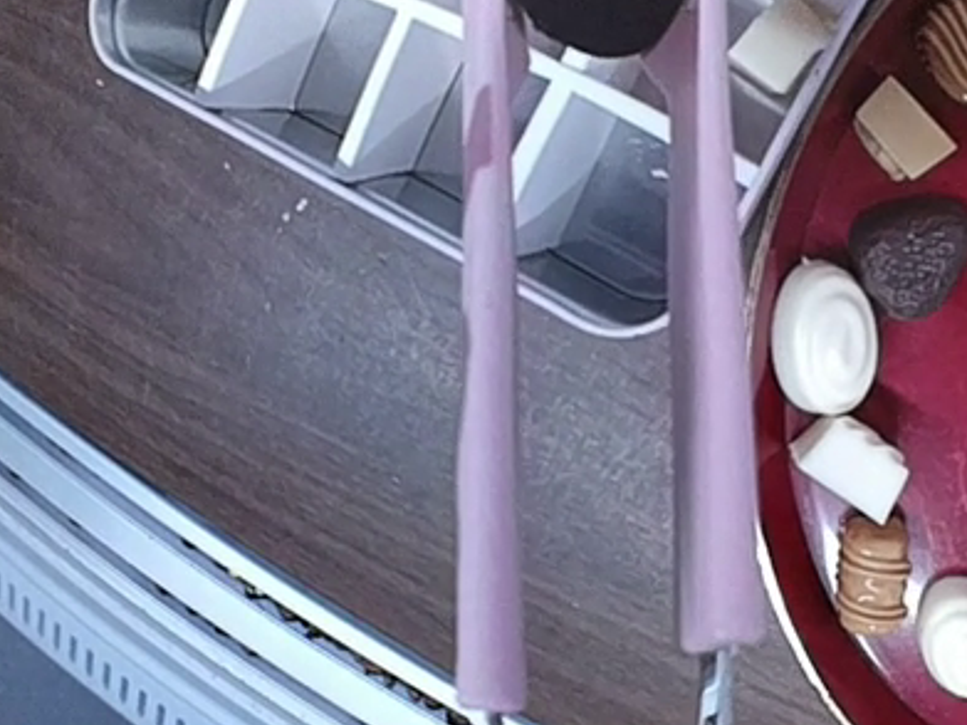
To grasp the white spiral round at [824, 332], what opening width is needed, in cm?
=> roughly 2.6 cm
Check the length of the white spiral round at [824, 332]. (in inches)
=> roughly 1.5 in
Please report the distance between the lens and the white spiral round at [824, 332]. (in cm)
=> roughly 19.7 cm
